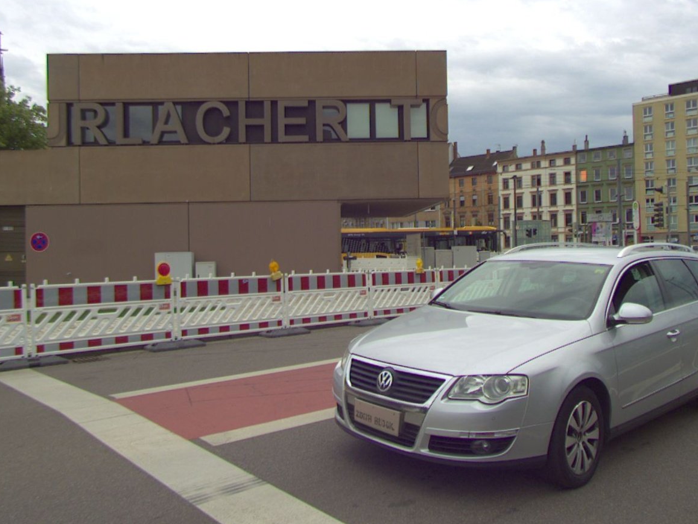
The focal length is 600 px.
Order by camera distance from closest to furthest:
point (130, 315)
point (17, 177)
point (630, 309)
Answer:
point (630, 309), point (130, 315), point (17, 177)

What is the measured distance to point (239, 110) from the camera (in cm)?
1883

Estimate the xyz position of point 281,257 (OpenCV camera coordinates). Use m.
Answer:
(-2.16, -0.14, 19.03)

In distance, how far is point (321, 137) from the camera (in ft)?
62.5

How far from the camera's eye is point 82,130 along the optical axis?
2025cm

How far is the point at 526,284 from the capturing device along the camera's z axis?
6.11 meters

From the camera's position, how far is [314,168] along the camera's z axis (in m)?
19.0

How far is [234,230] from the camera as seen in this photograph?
18.9 metres

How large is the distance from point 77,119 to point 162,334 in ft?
39.8

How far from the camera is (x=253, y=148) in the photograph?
18.9 meters

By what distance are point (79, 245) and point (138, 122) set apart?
557 centimetres

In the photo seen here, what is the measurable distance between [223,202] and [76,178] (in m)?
4.69

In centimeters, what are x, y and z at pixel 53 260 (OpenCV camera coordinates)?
(-934, -5, 1859)

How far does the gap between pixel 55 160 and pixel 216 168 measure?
512 cm

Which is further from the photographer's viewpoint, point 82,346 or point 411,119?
point 411,119

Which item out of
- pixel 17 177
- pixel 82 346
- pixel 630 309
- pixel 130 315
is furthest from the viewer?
pixel 17 177

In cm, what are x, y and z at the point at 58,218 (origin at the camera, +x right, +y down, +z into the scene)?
(-919, -132, 1855)

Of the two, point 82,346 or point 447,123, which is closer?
point 82,346

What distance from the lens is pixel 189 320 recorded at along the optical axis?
38.8 feet

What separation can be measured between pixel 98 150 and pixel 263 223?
570 cm

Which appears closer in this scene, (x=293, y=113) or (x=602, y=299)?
(x=602, y=299)

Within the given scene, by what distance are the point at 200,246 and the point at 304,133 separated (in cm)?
480

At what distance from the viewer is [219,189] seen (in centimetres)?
1887
